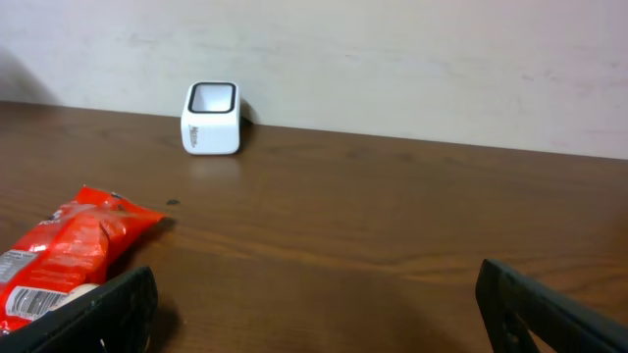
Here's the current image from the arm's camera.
(1) To get the red stick packet seen at (60, 258) out of the picture by the longest sideways route, do I slide it left or right?
1: right 2: left
Solution: 1: right
(2) Turning the photo 90 degrees so its left edge becomes the bottom, would the red stick packet seen at (60, 258) be below or above the gripper?
1: above 2: below
Solution: 2: below
